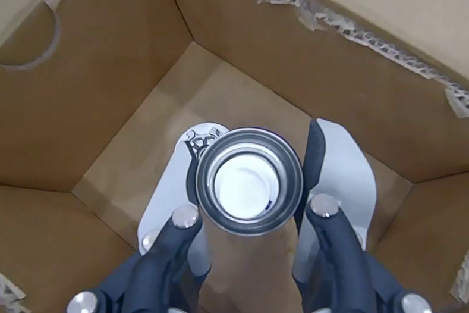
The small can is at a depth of 10 centimeters.
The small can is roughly 4 centimeters across.
